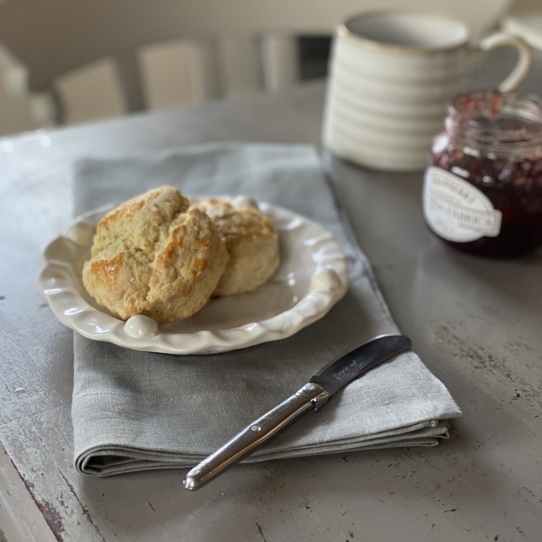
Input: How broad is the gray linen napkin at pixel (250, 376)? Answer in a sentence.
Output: I'd say 23.3 cm.
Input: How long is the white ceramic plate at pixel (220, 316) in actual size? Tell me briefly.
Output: Somewhere around 17.4 cm.
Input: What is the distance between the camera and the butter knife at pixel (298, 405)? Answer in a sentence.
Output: Its depth is about 48.4 cm.
